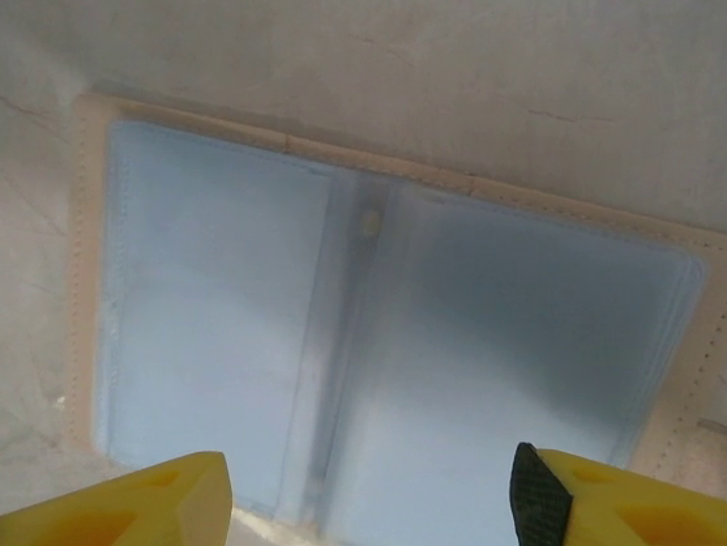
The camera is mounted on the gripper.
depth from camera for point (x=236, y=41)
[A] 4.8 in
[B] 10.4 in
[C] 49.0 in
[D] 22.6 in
A
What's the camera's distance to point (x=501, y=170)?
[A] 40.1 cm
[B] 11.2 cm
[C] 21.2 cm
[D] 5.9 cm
B
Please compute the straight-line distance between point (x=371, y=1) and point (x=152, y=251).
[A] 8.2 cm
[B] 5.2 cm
A
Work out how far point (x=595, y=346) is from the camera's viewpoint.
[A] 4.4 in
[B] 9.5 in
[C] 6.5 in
A
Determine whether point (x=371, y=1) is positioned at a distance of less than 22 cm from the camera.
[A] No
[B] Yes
B
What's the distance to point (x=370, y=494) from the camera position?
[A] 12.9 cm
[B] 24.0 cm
A
